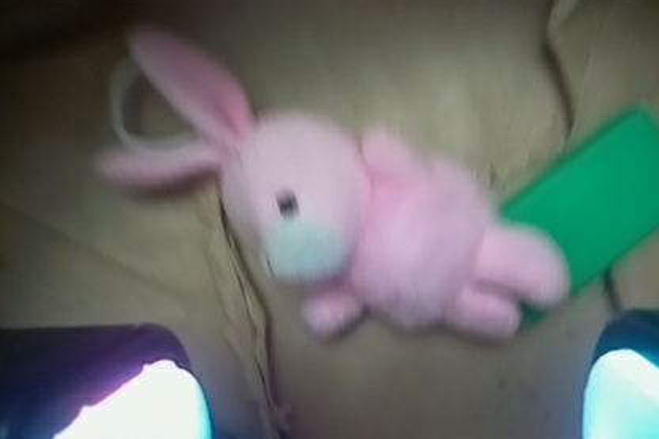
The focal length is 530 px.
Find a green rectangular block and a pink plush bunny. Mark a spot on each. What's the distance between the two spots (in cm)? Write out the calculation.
Green rectangular block: pixel (605, 198), depth ≈ 14.5 cm
Pink plush bunny: pixel (360, 225), depth ≈ 12.2 cm
Gap across the image ≈ 6.7 cm
Depth gap = 14.5 - 12.2 = 2.3 cm
Distance = √(gap across the image² + depth gap²) = √(6.7² + 2.3²) = 7.1 cm
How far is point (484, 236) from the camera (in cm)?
12.8
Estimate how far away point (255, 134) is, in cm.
12.3
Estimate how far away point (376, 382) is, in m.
0.153
